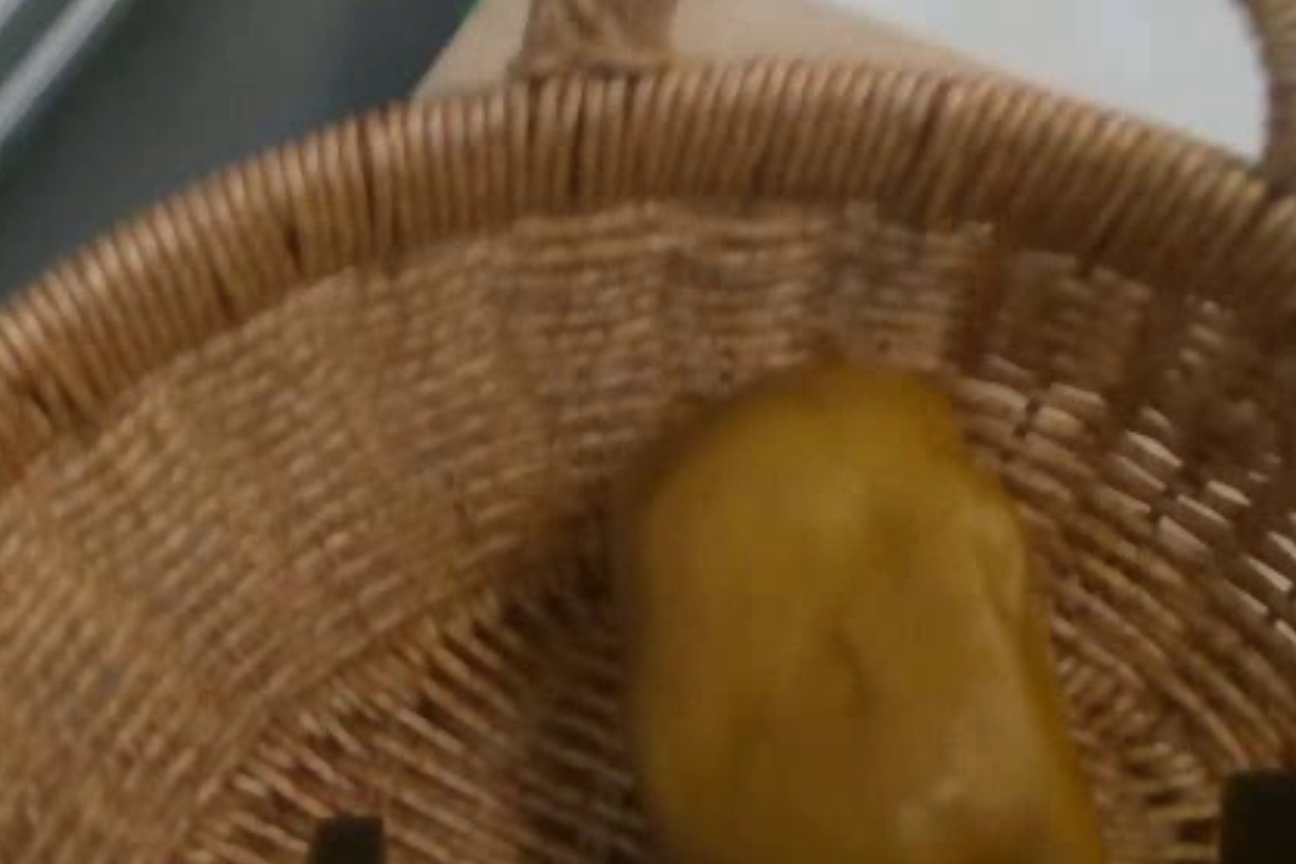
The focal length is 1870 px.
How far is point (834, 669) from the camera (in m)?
0.24
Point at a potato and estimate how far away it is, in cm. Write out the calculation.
Location: (859, 700)
Endpoints: (639, 778), (1051, 669)
Span in pixels = √((1051 - 639)² + (778 - 669)²) = 426 px
Actual span ≈ 5.4 cm
Distance = focal length · actual span / span in pixels = 1870 · 5.4 / 426 = 23.7 cm
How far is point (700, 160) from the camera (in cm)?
25.9
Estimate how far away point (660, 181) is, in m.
0.26
